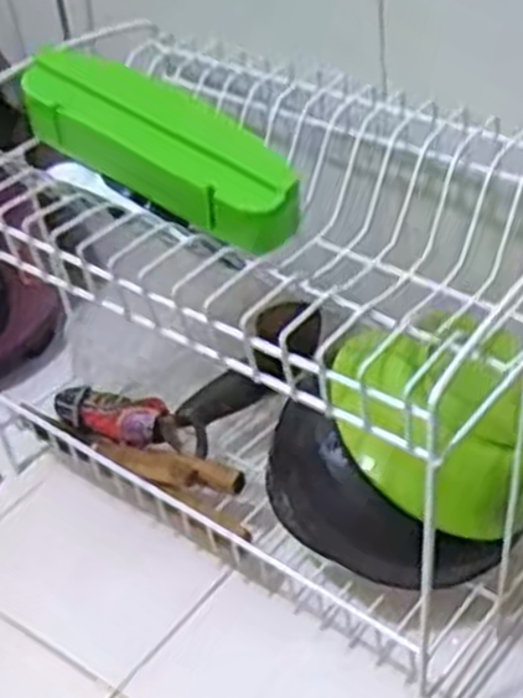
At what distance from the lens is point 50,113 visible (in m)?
0.698

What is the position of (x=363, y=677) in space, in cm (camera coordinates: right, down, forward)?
(7.1, 22.9, 67.4)

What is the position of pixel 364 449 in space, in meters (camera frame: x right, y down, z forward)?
(0.064, 0.062, 0.607)

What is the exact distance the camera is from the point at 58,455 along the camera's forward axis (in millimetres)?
849

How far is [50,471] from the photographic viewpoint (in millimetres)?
844

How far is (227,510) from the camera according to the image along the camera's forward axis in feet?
2.363

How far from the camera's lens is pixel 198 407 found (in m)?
0.783

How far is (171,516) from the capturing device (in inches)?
27.79

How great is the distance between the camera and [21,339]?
35.37 inches

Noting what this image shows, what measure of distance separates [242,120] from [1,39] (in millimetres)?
318

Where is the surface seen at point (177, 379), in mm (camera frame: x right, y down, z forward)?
(-75, 29, 910)

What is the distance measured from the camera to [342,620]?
2.166 feet

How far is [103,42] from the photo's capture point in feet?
2.636
